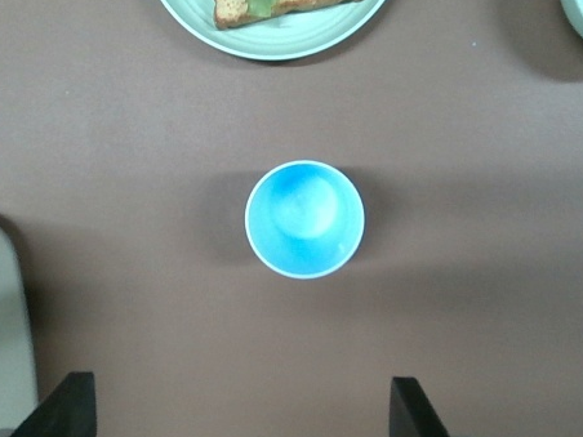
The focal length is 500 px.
Prompt: how far away is point <559, 319> from the camera in this shot
In centimetres, please. Leave out the unit.
Response: 41.4

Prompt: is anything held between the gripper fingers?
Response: No, nothing is held

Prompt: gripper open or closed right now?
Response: Open

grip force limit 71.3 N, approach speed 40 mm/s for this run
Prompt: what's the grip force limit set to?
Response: 71.3 N

Prompt: What's the distance between point <261, 54> and the cup near <306, 221>? In centimetres, please. Leave out the unit.
Response: 13.3

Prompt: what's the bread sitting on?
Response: The bread is on a pale green plate.

